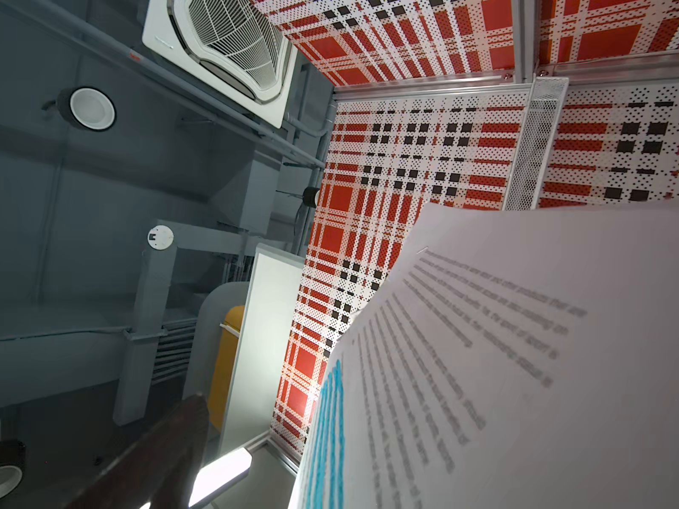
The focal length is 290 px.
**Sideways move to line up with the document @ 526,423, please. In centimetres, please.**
Right by 2.9 centimetres

